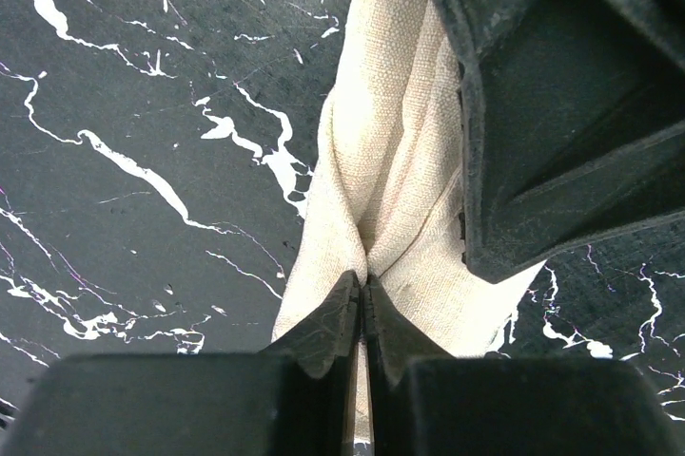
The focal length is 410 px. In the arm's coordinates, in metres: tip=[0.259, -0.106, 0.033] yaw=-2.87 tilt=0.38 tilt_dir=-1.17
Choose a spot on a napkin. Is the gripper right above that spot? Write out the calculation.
Napkin: at (390, 142)
Going straight down, the gripper lands at: (364, 251)
Offset right in the image ≈ 0.009 m
Offset up in the image ≈ 0.048 m
Image right, in the arm's axes = (cos(yaw), sin(yaw)) = (cos(-2.87), sin(-2.87)) = (-0.963, -0.268)
Image up, in the arm's axes = (-sin(yaw), cos(yaw)) = (0.268, -0.963)
Move = offset right × image right + offset up × image up = 0.009 × (-0.963, -0.268) + 0.048 × (0.268, -0.963) = (0.004, -0.049) m
Goal = tip + move = (0.259, -0.106) + (0.004, -0.049) = (0.263, -0.155) m
Length of the move = √(0.004² + (-0.049)²) = 0.049 m
Lined up (within 0.02 m)? 0.049 ≥ 0.02, so no
